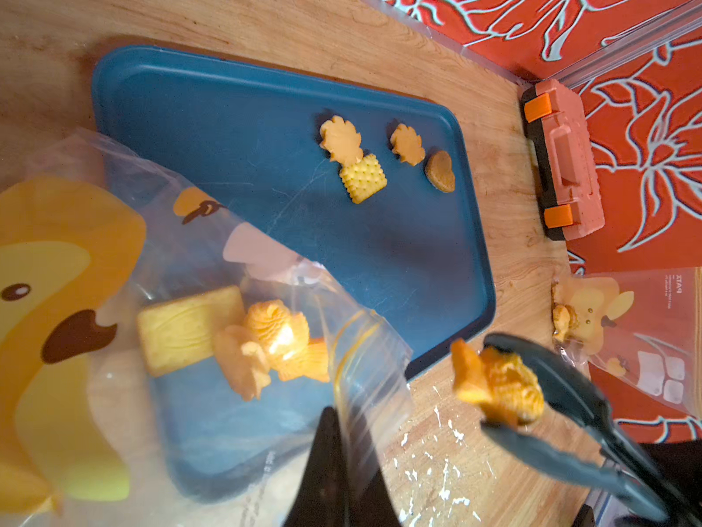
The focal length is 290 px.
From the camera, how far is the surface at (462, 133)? That's 391 mm.
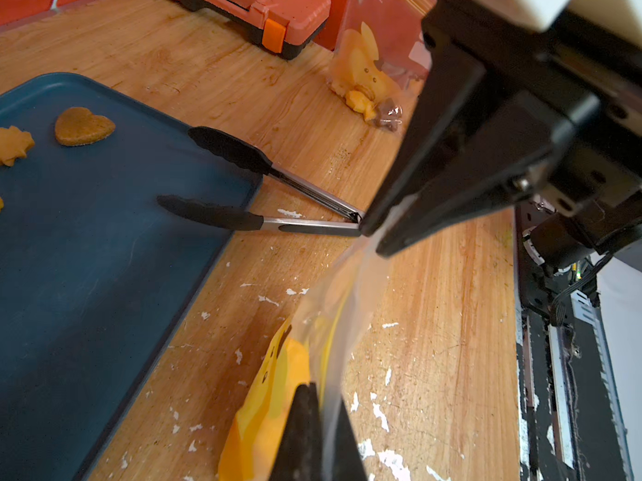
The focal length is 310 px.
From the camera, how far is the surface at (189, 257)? That's 293 mm.
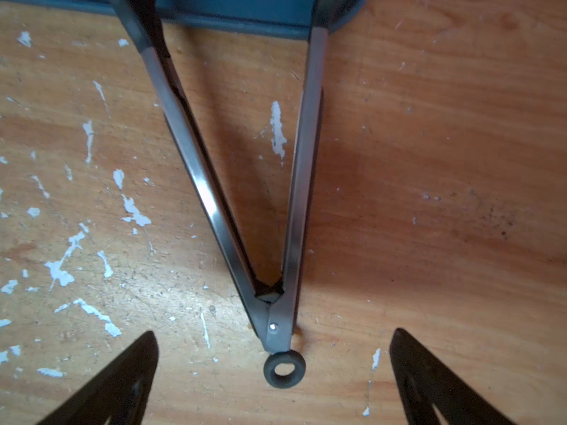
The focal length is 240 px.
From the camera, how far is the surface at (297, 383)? That's 136 mm.
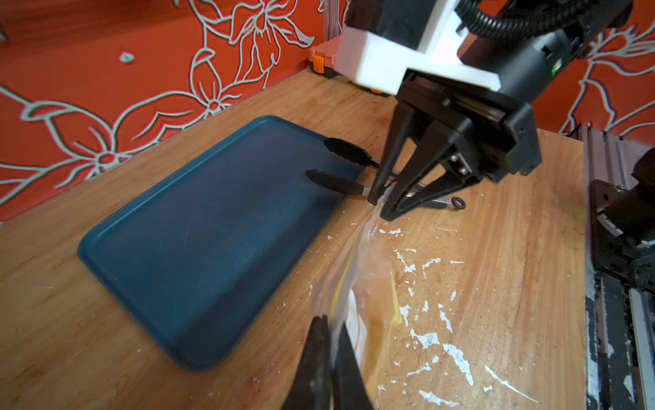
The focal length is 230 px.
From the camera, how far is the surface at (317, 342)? That's 78 mm.
